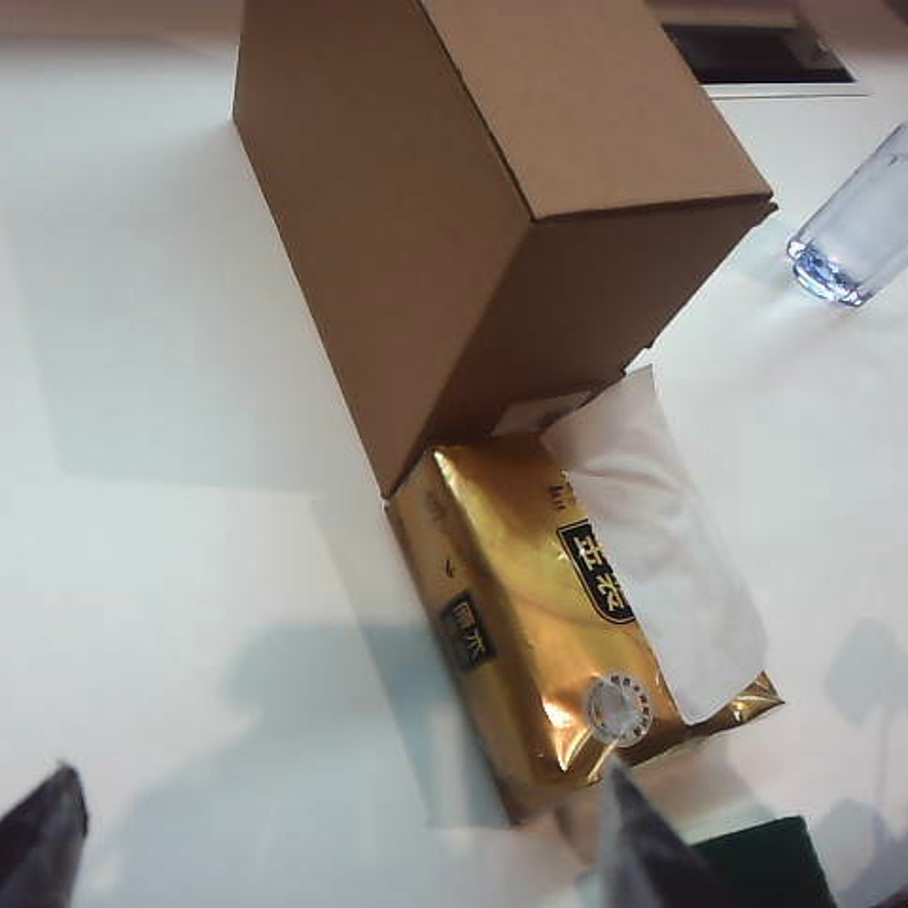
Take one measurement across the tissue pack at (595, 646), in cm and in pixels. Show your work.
Real size ≈ 12.5 cm
Edge pixels: (504, 438), (646, 760)
Size in pixels = sqrt((646 - 504)^2 + (760 - 438)^2) = 352 px
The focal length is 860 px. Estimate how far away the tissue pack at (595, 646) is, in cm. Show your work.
Depth = focal length * real size / size in pixels = 860 * 12.5 / 352 = 30.5 cm
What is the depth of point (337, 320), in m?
0.381
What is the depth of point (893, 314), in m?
0.561
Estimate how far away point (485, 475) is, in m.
0.325
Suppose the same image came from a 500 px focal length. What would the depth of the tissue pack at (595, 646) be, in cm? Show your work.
Depth = focal length * real size / size in pixels = 500 * 12.5 / 352 = 17.8 cm
